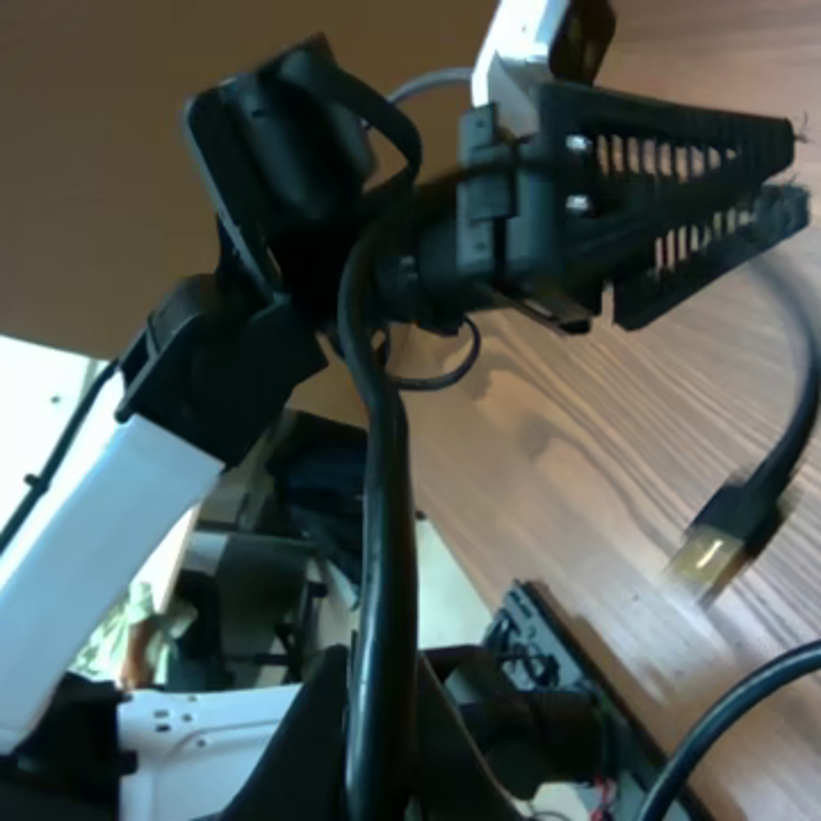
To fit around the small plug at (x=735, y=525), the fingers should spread 4.5 centimeters.
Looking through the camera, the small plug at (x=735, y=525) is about 49.3 centimeters away.
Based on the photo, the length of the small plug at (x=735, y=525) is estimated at 9.0 centimeters.
